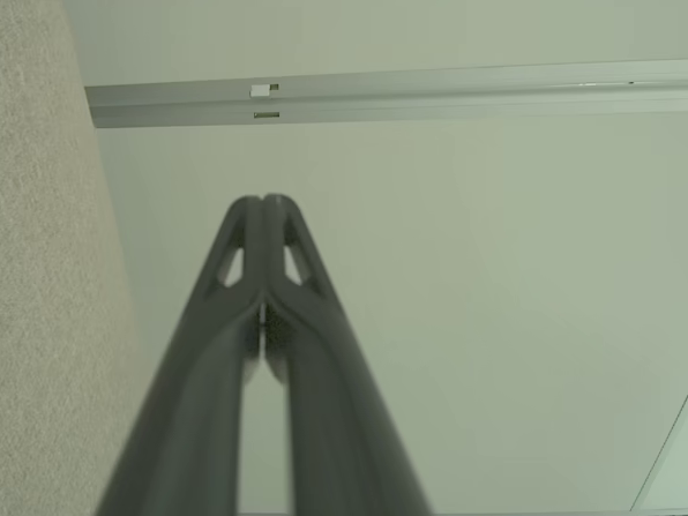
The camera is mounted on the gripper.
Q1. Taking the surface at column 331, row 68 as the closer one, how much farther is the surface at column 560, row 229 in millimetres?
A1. Just about 150 millimetres.

